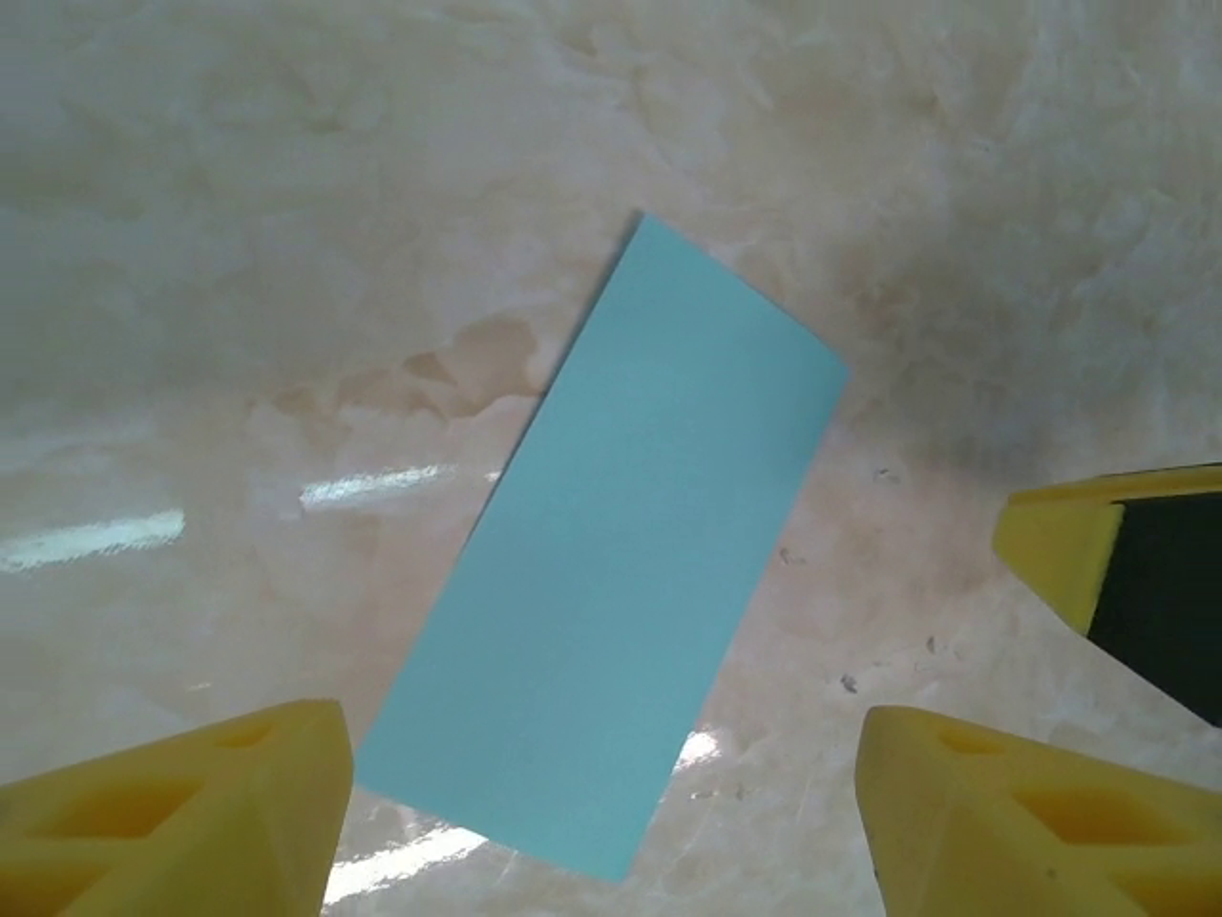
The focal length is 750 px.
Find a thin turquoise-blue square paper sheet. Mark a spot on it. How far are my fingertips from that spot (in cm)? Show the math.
Where the fingertips would meet: pixel (605, 739), depth: about 9.4 cm
Thin turquoise-blue square paper sheet: pixel (537, 717), depth: about 22.6 cm
Ahead = object depth - fingertip depth = 22.6 - 9.4 = 13.2 cm
Right of the fingertips: about -1.9 cm
Down from the fingertips: about 4.2 cm
Straight-line distance = sqrt(ahead^2 + right^2 + down^2) = sqrt(13.2^2 + (-1.9)^2 + 4.2^2) = 14.0 cm
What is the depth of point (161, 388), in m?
0.18
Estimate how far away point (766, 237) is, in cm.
26.5
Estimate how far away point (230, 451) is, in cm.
19.1
